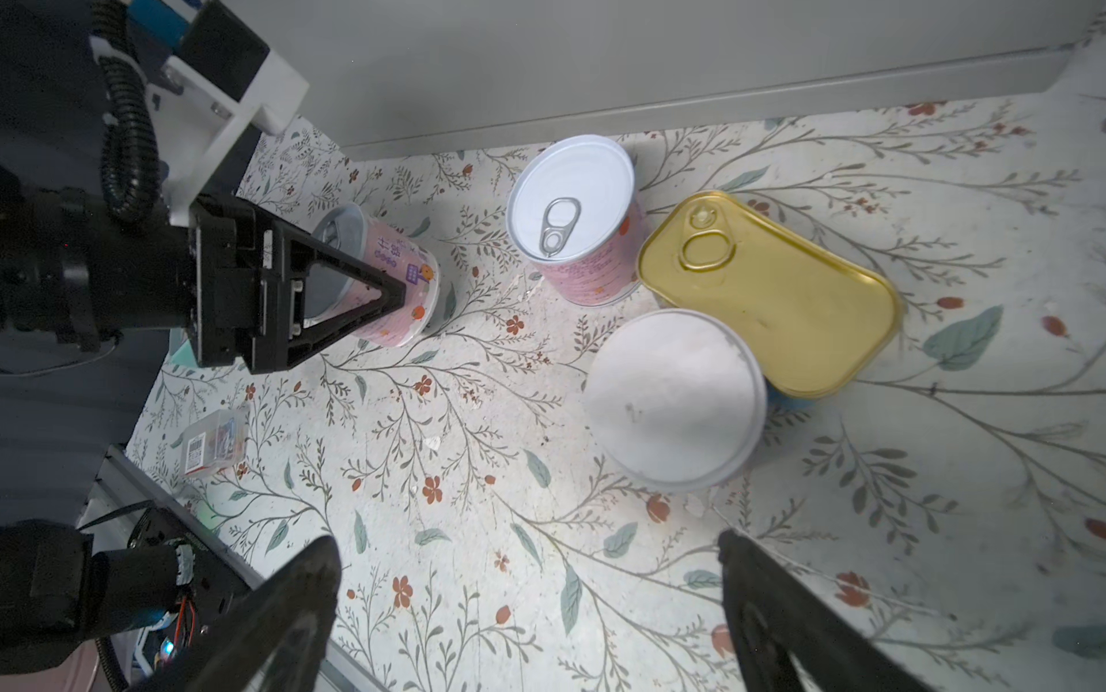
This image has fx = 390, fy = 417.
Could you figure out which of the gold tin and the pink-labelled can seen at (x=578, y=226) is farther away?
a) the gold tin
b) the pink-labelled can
b
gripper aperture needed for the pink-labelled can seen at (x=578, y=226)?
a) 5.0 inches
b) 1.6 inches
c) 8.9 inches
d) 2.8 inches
d
